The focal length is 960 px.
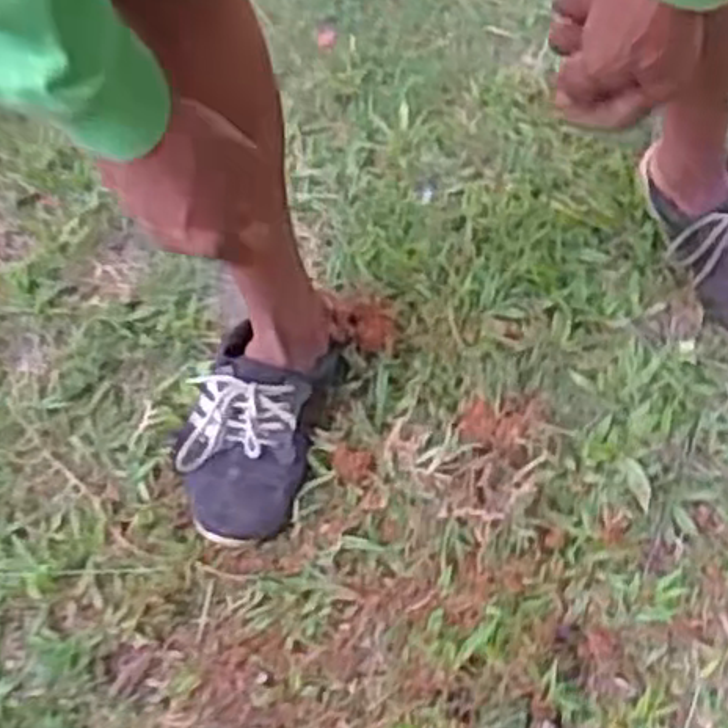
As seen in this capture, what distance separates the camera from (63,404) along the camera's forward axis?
3.095 feet

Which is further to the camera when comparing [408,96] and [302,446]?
[408,96]

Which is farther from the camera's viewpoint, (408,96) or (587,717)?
(408,96)

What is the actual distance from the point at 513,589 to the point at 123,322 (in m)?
0.451

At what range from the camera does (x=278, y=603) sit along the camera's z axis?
2.704 ft

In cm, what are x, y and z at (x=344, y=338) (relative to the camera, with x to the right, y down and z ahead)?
(-1.3, -1.8, 93.1)

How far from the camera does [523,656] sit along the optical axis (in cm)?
73.4

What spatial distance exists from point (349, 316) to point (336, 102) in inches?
11.54

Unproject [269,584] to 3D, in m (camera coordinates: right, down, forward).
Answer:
(-0.080, 0.191, 0.833)

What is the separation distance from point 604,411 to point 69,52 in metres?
0.541

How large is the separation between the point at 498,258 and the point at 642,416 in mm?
223

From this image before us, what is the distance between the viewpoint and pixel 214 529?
824 mm

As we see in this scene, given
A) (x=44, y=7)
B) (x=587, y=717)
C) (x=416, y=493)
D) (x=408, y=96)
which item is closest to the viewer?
(x=44, y=7)

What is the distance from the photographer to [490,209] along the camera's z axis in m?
1.006

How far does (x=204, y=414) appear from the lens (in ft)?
2.888

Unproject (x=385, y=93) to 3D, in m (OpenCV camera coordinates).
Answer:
(0.033, -0.274, 1.107)

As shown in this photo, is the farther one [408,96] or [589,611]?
[408,96]

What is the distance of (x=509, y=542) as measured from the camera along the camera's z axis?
807 mm

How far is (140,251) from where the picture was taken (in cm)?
102.5

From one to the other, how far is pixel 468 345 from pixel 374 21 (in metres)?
0.433

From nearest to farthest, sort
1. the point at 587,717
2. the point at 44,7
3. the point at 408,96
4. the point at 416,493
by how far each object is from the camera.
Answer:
the point at 44,7
the point at 587,717
the point at 416,493
the point at 408,96

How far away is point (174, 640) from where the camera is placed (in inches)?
31.99

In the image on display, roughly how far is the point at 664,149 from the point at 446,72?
28.8cm
